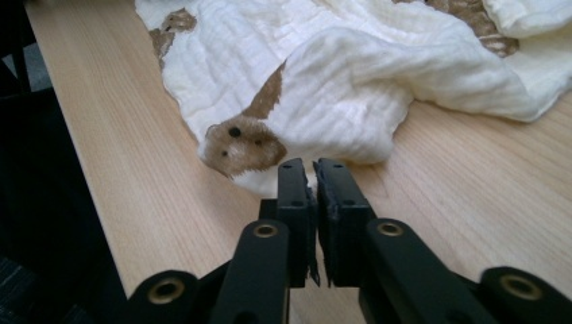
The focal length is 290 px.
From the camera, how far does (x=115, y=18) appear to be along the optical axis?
24.8 cm

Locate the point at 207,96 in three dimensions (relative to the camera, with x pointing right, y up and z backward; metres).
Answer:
(-0.047, 0.040, -0.177)

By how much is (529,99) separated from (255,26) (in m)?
0.16

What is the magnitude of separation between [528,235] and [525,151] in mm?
40

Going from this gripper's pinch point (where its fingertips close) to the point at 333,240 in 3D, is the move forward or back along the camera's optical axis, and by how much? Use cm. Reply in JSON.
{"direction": "back", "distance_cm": 3.7}

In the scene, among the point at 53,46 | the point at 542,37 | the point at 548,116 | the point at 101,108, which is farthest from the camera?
the point at 53,46

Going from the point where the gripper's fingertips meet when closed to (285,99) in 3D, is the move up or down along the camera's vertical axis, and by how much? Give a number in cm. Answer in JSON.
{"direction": "up", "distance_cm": 3.4}

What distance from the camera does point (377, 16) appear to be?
188mm

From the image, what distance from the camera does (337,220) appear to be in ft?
0.24

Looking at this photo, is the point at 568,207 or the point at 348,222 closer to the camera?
the point at 348,222

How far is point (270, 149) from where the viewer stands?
114 mm

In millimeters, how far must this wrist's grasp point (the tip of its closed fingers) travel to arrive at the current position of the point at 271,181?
15

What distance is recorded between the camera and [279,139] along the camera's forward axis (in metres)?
0.11

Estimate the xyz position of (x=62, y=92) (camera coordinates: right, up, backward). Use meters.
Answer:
(-0.161, 0.051, -0.210)

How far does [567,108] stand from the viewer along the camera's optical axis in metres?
0.14

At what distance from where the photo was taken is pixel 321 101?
12.5 cm

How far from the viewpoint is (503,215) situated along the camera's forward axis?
0.12 m

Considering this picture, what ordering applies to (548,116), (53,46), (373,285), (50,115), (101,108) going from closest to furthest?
(373,285)
(548,116)
(101,108)
(53,46)
(50,115)

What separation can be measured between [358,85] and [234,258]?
0.364 ft

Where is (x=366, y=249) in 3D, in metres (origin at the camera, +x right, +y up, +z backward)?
(0.019, -0.020, -0.068)

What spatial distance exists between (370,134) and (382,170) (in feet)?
0.09

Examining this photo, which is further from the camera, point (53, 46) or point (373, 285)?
point (53, 46)

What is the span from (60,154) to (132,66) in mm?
117

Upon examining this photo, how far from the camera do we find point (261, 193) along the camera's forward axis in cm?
12.6

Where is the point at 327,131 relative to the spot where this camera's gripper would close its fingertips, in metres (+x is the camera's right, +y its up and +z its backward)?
(0.008, 0.020, -0.003)

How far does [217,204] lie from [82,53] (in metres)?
0.19
